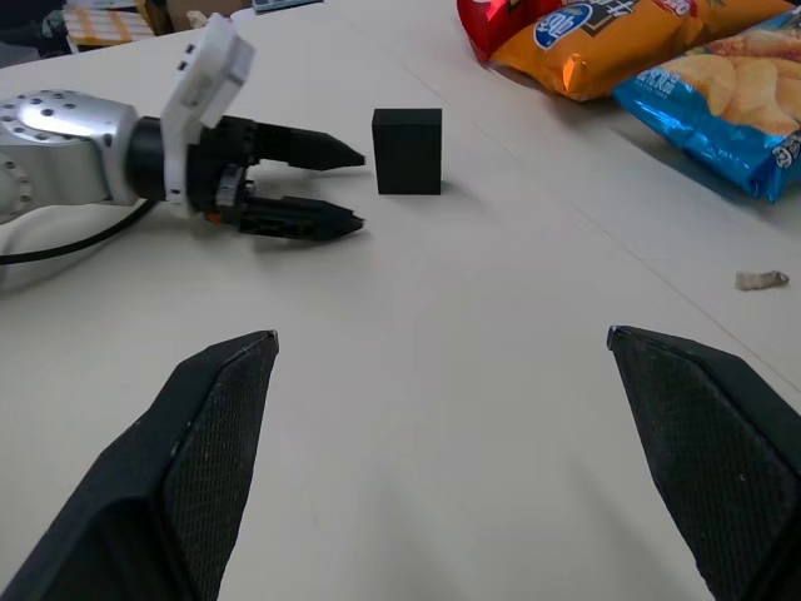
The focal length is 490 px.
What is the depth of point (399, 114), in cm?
31.2
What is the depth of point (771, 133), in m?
0.306
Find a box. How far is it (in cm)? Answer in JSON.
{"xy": [409, 150], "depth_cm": 32.0}
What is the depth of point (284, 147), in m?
0.342
